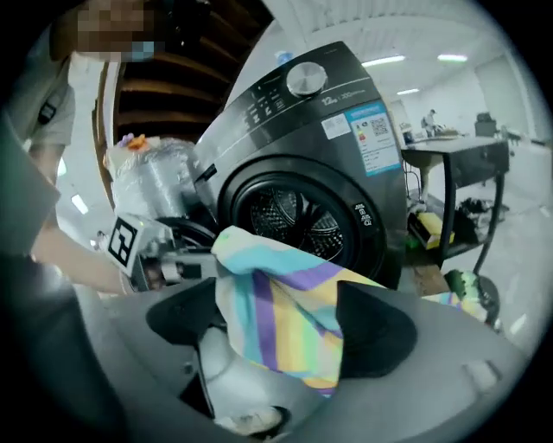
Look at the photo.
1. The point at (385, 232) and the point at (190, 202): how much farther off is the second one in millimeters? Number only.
330
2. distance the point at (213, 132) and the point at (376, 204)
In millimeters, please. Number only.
394
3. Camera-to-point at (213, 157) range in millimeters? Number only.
316
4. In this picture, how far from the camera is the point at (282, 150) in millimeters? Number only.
229
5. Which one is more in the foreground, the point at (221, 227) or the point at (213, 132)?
point at (213, 132)
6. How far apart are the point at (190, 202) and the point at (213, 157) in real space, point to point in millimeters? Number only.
335
